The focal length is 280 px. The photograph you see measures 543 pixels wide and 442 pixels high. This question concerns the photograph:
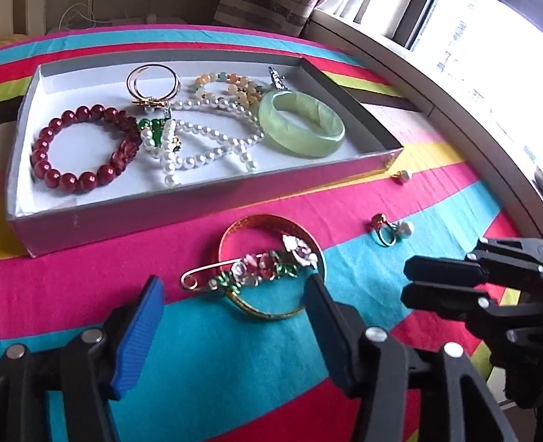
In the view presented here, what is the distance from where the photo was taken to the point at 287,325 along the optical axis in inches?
5.34

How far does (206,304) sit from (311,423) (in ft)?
0.261

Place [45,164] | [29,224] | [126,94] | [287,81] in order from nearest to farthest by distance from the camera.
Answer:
[29,224]
[45,164]
[126,94]
[287,81]

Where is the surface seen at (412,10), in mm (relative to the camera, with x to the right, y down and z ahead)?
(537, -728, 695)

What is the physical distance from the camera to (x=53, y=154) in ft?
0.453

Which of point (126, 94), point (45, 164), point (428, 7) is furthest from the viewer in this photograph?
point (428, 7)

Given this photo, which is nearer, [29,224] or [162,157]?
[29,224]

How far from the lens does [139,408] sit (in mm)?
88

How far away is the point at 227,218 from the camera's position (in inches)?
6.40

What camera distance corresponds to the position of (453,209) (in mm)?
277

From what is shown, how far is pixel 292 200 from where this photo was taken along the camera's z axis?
19.0cm

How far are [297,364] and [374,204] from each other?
0.477 feet

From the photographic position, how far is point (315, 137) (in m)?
0.210

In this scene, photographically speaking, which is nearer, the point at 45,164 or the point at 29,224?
the point at 29,224

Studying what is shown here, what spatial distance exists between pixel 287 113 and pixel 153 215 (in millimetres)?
174

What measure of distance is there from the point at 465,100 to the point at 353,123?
20.19 inches

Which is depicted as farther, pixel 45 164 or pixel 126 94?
pixel 126 94

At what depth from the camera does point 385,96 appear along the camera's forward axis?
432mm

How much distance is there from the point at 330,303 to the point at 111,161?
0.451 ft

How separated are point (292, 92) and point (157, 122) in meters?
0.132

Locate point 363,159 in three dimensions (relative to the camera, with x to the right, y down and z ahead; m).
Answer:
(0.071, -0.046, 0.202)

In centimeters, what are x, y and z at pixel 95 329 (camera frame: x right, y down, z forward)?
(-5.3, 3.4, 7.0)

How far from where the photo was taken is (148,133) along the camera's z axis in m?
0.158
